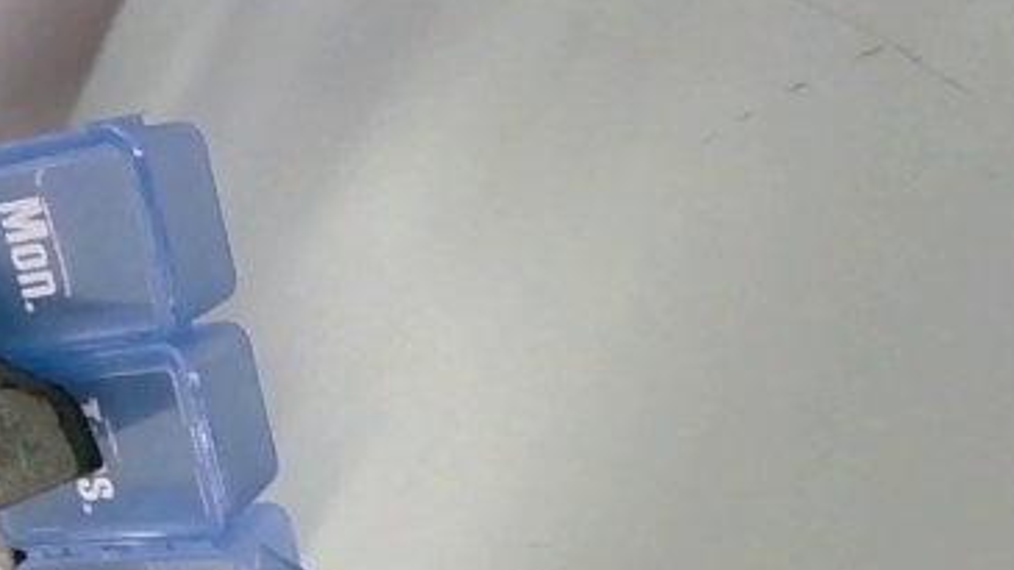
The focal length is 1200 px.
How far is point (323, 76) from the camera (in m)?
0.451
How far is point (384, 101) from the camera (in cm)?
42.3
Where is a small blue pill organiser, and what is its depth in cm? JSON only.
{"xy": [68, 229], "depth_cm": 15.5}
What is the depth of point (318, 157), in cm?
44.7
